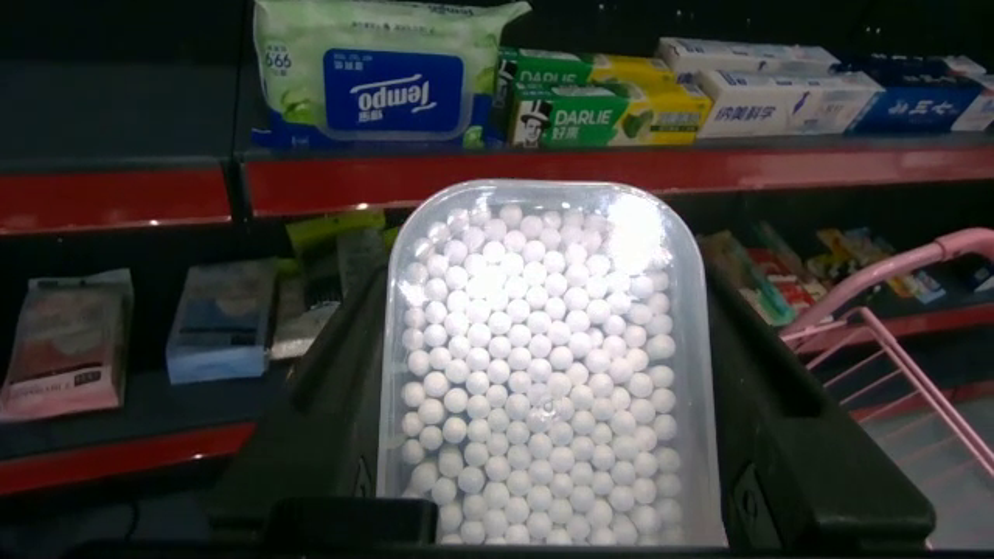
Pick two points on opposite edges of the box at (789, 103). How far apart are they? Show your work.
Real span ≈ 5.9 cm
Endpoints: (789, 76), (789, 134)
Apparent span = 134 - 76 = 58 px
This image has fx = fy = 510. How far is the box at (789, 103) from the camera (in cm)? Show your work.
Depth = focal length · real span / apparent span = 510 · 5.9 / 58 = 51.9 cm
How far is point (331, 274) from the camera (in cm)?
73.6
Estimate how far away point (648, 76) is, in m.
0.465
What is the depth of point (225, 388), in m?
0.683
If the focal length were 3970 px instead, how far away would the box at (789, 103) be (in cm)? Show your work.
Depth = focal length · real span / apparent span = 3970 · 5.9 / 58 = 403.8 cm
